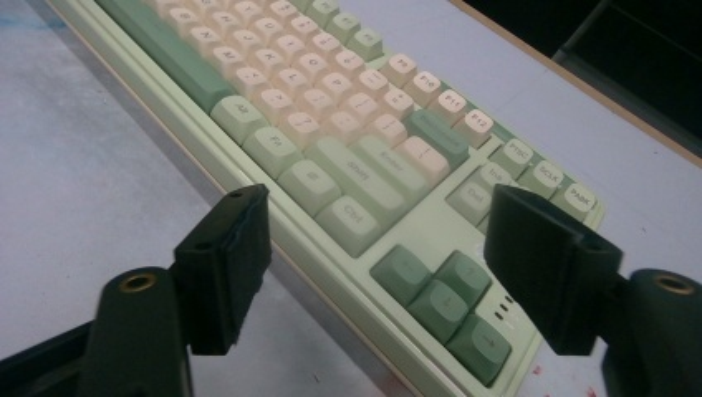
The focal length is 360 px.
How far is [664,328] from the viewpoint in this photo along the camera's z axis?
0.183 ft

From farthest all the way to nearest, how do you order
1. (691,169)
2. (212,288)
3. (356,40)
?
(691,169)
(356,40)
(212,288)

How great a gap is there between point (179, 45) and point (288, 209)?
0.346 ft

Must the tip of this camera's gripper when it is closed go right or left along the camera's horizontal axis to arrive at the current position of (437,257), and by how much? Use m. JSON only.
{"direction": "right", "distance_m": 0.028}

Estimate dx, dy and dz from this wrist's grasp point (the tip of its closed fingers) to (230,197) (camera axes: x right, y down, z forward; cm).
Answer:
(-3.9, -0.9, -2.1)

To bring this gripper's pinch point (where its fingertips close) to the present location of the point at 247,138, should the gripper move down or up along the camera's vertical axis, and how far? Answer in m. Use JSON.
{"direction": "up", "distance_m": 0.035}

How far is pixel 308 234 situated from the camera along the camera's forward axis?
0.140 meters

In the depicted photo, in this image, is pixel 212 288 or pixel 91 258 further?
pixel 91 258

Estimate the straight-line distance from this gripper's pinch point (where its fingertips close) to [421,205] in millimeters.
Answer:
57

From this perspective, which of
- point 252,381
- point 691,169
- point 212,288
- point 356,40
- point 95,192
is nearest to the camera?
point 212,288

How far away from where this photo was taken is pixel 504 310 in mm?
143

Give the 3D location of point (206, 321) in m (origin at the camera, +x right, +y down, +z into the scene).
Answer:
(-0.028, 0.024, 0.071)

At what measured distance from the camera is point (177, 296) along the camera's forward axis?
0.068 metres

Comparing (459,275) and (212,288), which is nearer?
(212,288)

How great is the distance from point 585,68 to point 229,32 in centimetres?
162.8

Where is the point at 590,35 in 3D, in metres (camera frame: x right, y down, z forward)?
(0.913, -0.623, 1.350)

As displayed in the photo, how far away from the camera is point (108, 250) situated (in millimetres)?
134

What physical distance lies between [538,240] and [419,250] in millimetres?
68

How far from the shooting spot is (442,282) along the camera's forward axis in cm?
14.1

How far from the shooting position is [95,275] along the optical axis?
12.7cm

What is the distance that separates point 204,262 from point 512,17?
182.3 cm

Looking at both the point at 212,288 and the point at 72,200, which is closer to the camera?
the point at 212,288

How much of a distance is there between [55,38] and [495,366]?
263mm

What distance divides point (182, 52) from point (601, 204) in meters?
0.237

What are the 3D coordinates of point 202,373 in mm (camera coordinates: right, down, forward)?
(-49, 58, 119)

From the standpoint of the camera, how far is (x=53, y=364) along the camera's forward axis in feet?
0.198

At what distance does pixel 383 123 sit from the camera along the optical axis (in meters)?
0.182
